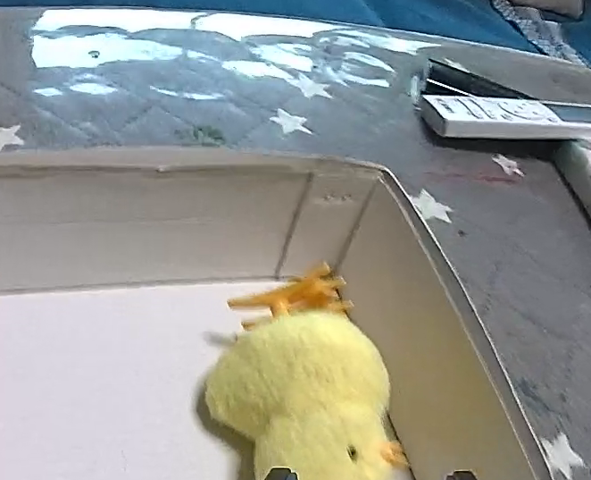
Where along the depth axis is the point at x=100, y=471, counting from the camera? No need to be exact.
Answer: Somewhere near 22 centimetres.
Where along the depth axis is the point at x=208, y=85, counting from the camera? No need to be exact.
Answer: Somewhere near 42 centimetres.
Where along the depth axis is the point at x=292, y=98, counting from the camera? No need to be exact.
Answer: Somewhere near 43 centimetres.
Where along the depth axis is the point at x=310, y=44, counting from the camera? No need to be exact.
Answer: Somewhere near 49 centimetres.
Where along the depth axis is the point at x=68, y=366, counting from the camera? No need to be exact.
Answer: Somewhere near 25 centimetres.
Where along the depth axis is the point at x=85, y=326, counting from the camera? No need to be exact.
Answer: Somewhere near 27 centimetres.
